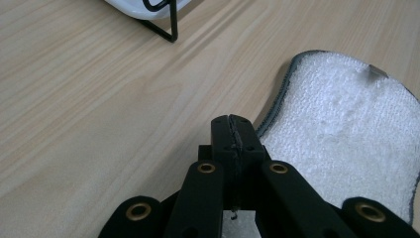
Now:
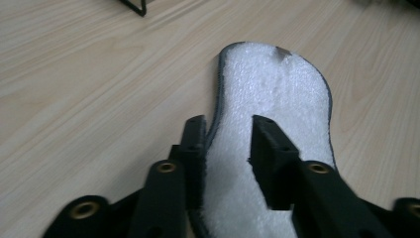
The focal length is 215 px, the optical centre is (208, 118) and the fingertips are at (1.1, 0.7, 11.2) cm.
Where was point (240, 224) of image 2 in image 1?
out of view
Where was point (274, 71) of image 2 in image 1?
[356, 92]
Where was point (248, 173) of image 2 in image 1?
out of view
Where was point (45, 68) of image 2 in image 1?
[69, 133]
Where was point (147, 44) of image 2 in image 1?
[184, 80]
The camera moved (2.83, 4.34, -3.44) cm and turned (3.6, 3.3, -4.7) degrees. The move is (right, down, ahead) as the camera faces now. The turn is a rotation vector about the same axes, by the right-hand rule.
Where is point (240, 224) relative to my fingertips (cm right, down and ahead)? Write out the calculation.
In image 1: out of view, so can't triangulate
Estimated depth ~ 9.8 cm
Right of the camera = (x - centre x) * depth / focal length = (240 - 208) * 9.8 / 215 = 1.5 cm
Down from the camera = (y - centre y) * depth / focal length = (224 - 118) * 9.8 / 215 = 4.8 cm
Offset = (right, down, depth) - fingertips = (1.5, 4.8, 9.8) - (1.1, 0.7, 11.2) = (0.4, 4.1, -1.4) cm
Would closing now pinch that exact spot? no
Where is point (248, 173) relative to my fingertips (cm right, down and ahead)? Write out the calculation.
In image 1: out of view, so can't triangulate
Estimated depth ~ 11.7 cm
Right of the camera = (x - centre x) * depth / focal length = (248 - 208) * 11.7 / 215 = 2.2 cm
Down from the camera = (y - centre y) * depth / focal length = (173 - 118) * 11.7 / 215 = 3.0 cm
Offset = (right, down, depth) - fingertips = (2.2, 3.0, 11.7) - (1.1, 0.7, 11.2) = (1.1, 2.3, 0.5) cm
Would closing now pinch that exact spot? no
